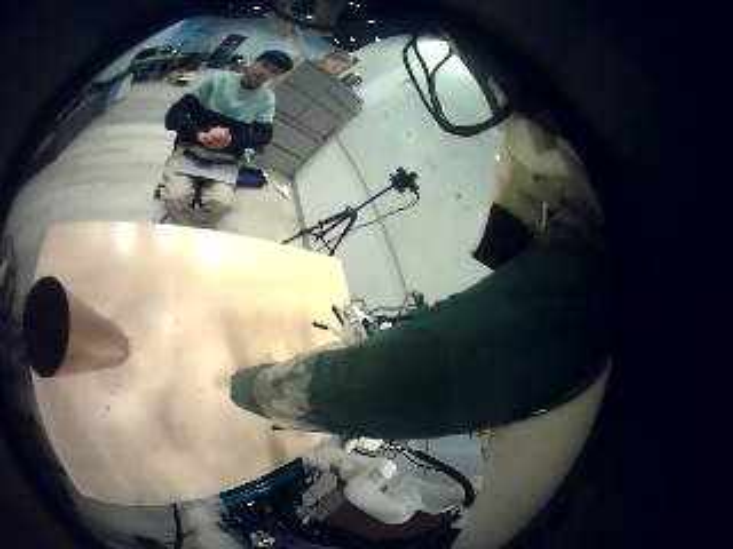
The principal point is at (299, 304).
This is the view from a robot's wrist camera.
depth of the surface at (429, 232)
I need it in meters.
0.884 m.
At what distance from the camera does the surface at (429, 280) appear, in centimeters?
91.4 cm.
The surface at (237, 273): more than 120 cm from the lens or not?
No.
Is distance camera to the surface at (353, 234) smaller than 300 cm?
Yes.
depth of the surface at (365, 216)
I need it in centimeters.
123.5 cm.
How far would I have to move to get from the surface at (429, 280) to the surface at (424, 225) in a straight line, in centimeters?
36.4 cm.
